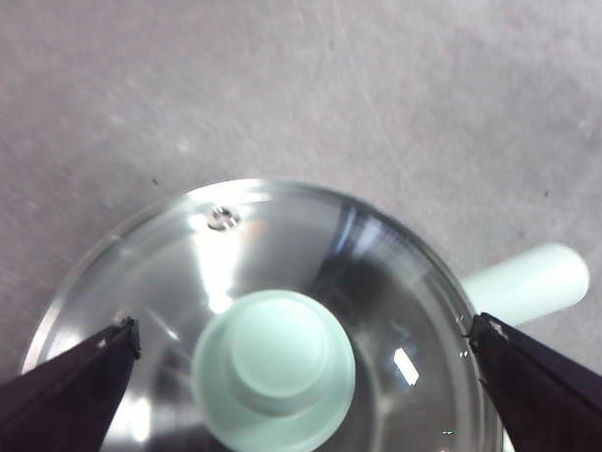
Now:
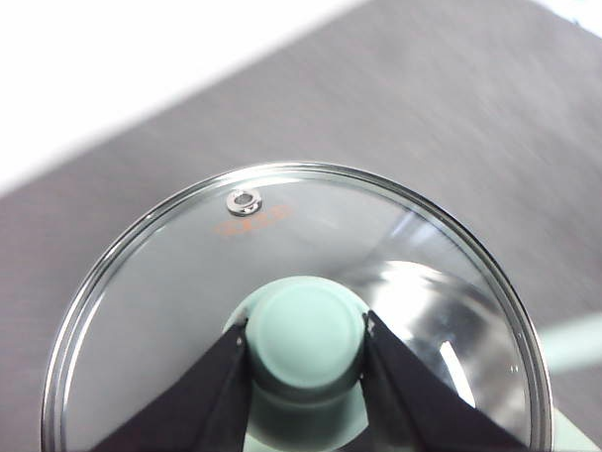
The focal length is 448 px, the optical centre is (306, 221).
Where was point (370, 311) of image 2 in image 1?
moved
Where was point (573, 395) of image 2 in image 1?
hidden
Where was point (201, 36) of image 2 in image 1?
out of view
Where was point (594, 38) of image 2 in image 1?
out of view
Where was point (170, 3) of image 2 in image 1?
out of view
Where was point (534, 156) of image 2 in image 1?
[449, 60]
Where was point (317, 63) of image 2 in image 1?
out of view
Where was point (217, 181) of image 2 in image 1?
moved
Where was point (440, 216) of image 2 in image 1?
moved
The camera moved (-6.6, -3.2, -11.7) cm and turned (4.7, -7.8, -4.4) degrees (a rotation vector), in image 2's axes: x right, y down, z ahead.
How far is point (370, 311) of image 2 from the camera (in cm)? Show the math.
Same point in image 1: it moved, so can't triangulate
Depth ≈ 11.7 cm
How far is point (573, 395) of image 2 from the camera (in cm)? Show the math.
Same point in image 1: hidden, so can't triangulate
Depth ≈ 41.5 cm
